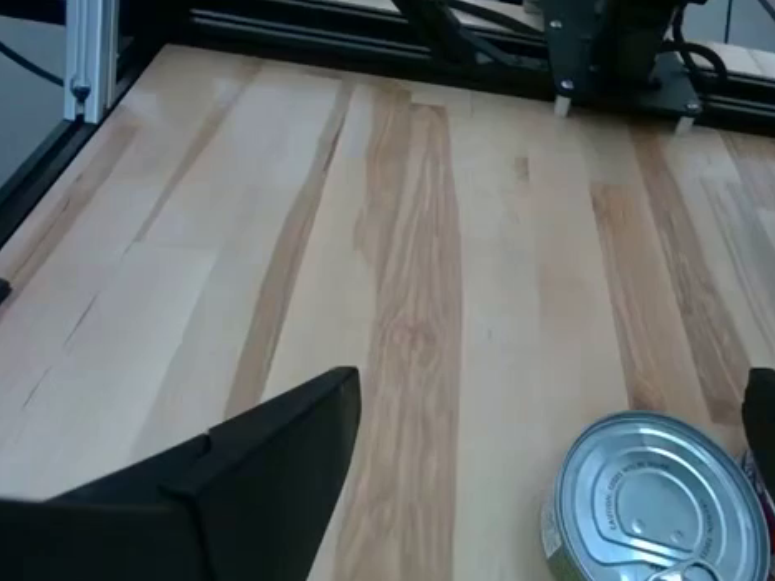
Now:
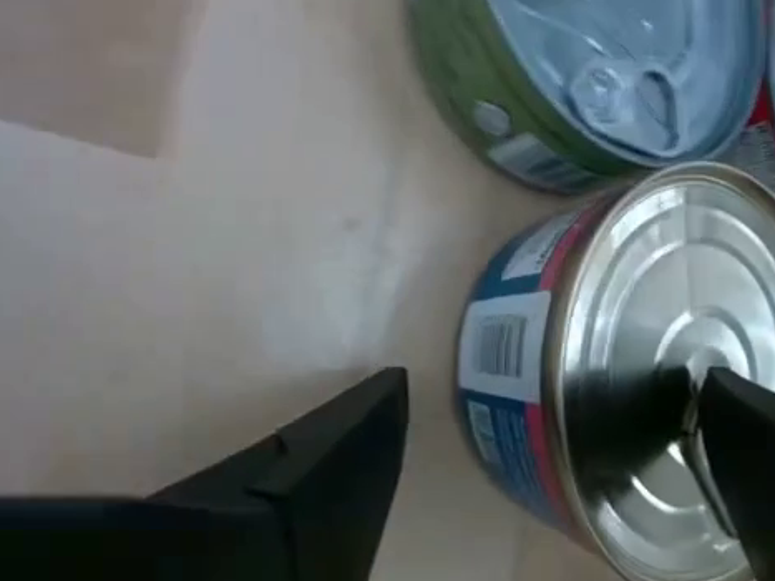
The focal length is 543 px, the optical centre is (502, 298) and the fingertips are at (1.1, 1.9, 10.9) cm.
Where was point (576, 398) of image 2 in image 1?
out of view
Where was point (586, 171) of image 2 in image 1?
out of view
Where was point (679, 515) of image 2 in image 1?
out of view
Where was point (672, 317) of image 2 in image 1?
out of view
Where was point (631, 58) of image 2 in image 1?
[677, 561]
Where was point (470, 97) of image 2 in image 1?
out of view
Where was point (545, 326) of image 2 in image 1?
out of view
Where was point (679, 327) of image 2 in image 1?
out of view
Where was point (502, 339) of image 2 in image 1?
out of view
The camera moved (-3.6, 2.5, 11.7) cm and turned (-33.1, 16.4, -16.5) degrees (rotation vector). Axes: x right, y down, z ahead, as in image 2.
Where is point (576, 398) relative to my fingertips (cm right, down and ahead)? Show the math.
Same point in image 1: out of view, so can't triangulate
Estimated depth ≈ 8.7 cm
Right of the camera = (x - centre x) × depth / focal length = (576 - 502) × 8.7 / 543 = 1.2 cm
Down from the camera = (y - centre y) × depth / focal length = (398 - 298) × 8.7 / 543 = 1.6 cm
From the fingertips = (right, down, depth) - fingertips = (1.2, 1.6, 8.7) - (1.1, 1.9, 10.9) = (0.1, -0.3, -2.2) cm
Would the fingertips close on that exact spot? maybe
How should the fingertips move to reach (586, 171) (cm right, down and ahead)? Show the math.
Same point in image 1: out of view, so can't triangulate
Estimated depth ≈ 11.8 cm
Right of the camera = (x - centre x) × depth / focal length = (586 - 502) × 11.8 / 543 = 1.8 cm
Down from the camera = (y - centre y) × depth / focal length = (171 - 298) × 11.8 / 543 = -2.8 cm
From the fingertips = (right, down, depth) - fingertips = (1.8, -2.8, 11.8) - (1.1, 1.9, 10.9) = (0.7, -4.7, 0.9) cm
Would the fingertips close on that exact spot? no
